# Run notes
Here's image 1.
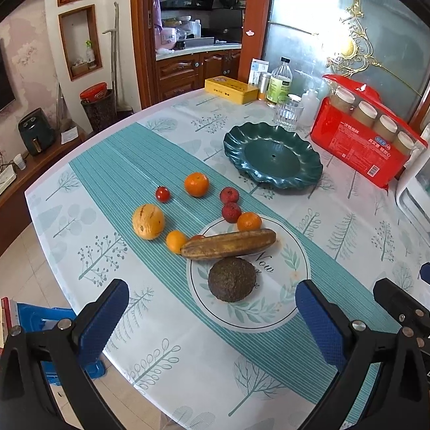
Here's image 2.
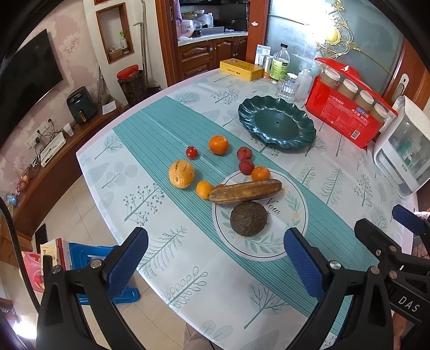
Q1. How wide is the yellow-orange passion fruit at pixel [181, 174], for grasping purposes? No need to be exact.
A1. approx. 0.05 m

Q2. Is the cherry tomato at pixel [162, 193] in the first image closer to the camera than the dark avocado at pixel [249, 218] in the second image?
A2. no

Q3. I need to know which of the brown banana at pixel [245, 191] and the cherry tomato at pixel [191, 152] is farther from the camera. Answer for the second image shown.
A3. the cherry tomato

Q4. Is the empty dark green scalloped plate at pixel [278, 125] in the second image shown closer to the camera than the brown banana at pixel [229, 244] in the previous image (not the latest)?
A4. no

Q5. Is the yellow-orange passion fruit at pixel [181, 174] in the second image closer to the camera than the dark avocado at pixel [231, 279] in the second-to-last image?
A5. no

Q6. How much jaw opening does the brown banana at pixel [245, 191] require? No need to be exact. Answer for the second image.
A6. approx. 0.03 m

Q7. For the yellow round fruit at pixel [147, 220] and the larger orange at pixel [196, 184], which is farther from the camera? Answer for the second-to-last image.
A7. the larger orange

